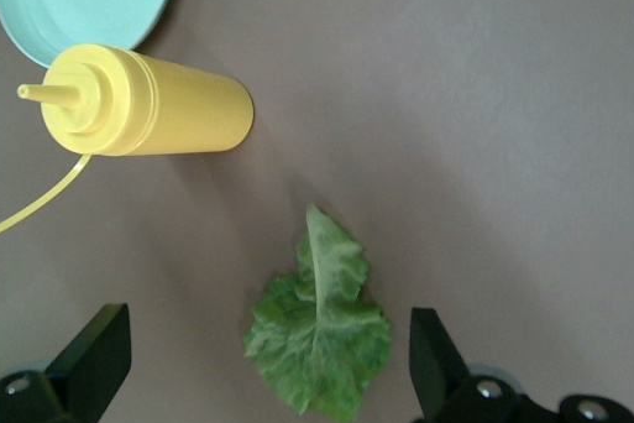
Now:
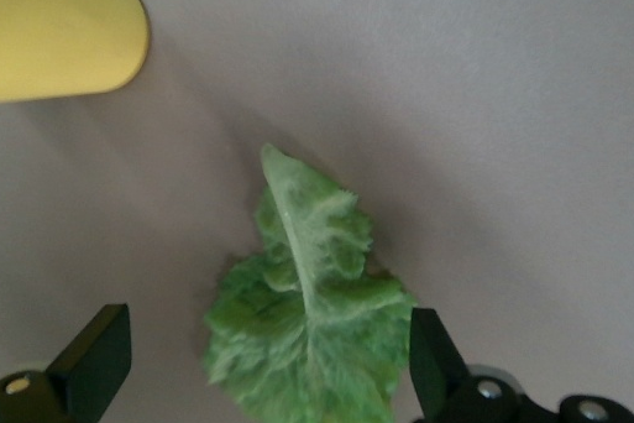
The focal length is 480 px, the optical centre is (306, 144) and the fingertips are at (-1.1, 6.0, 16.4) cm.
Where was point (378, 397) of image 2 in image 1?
[354, 386]
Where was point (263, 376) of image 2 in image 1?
[281, 358]
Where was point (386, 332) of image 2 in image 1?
[368, 345]
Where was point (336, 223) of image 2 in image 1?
[346, 261]
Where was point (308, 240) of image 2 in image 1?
[326, 268]
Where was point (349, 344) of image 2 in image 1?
[341, 346]
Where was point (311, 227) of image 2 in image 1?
[329, 260]
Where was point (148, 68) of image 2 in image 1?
[248, 141]
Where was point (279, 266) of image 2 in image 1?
[306, 283]
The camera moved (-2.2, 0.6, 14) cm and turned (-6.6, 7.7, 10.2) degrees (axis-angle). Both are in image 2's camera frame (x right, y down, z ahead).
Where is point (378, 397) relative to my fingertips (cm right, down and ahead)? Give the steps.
Same point in image 1: (354, 386)
Lens distortion: small
Without the rotation = (354, 386) rotated by (6.6, -7.7, -10.2) degrees = (324, 313)
Disparity in y = 313 - 397 = -84 px
Pixels from centre = 313 - 144 = 169 px
Depth = (focal length · move down - pixels from centre · move ahead) / disparity = (480 · 0.6 - 169 · 14) / (-84) = (288 - 2366) / (-84) = -2078 / (-84) = 24.7 cm
Right of the camera ≈ 3.8 cm
Down from the camera ≈ 13.1 cm
From the fingertips = (right, down, depth) - fingertips = (3.8, 13.1, 24.7) - (-1.1, 6.0, 16.4) = (4.9, 7.1, 8.3) cm
Would closing now pinch that exact spot? no
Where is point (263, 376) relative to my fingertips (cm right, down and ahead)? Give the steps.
Same point in image 1: (281, 358)
Lens distortion: small
Without the rotation = (281, 358) rotated by (6.6, -7.7, -10.2) degrees = (251, 303)
Disparity in y = 303 - 376 = -73 px
Pixels from centre = 303 - 144 = 159 px
Depth = (focal length · move down - pixels from centre · move ahead) / disparity = (480 · 0.6 - 159 · 14) / (-73) = (288 - 2226) / (-73) = -1938 / (-73) = 26.5 cm
Right of the camera = (x - centre x) · depth / focal length = (263 - 306) · 26.5 / 480 = -2.4 cm
Down from the camera = (y - centre y) · depth / focal length = (376 - 144) · 26.5 / 480 = 12.8 cm
From the fingertips = (right, down, depth) - fingertips = (-2.4, 12.8, 26.5) - (-1.1, 6.0, 16.4) = (-1.3, 6.8, 10.1) cm
Would closing now pinch that exact spot? no
